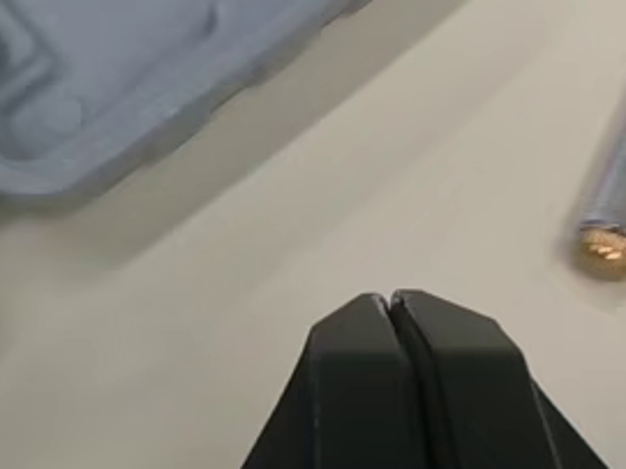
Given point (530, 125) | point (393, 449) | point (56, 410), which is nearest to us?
point (393, 449)

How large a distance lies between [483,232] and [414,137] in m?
0.023

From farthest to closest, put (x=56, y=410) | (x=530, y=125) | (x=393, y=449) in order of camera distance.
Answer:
(x=530, y=125) > (x=56, y=410) > (x=393, y=449)

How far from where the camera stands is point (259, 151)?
0.566 feet

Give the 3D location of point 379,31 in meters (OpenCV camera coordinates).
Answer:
(0.013, -0.041, 0.183)

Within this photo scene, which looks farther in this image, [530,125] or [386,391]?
[530,125]

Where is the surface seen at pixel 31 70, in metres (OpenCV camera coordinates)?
(-0.051, -0.030, 0.164)

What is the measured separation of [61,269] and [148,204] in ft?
0.064

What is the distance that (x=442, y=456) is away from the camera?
6.7 centimetres

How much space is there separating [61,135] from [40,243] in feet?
0.065

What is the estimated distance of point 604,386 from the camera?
165mm

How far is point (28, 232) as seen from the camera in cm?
16.3

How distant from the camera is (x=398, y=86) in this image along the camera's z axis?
18.0cm

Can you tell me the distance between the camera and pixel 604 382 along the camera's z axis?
6.52 inches

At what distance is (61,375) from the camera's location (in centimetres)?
15.6

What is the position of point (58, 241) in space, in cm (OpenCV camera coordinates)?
(-4.6, 0.2, 16.3)

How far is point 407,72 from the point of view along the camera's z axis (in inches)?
7.11

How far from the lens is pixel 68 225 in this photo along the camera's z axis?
164mm

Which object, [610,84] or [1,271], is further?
[610,84]

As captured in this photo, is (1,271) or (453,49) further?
(453,49)

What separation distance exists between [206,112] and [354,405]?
10.2 centimetres

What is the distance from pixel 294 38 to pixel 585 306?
0.243 feet

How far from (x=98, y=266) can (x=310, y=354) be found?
0.094 meters
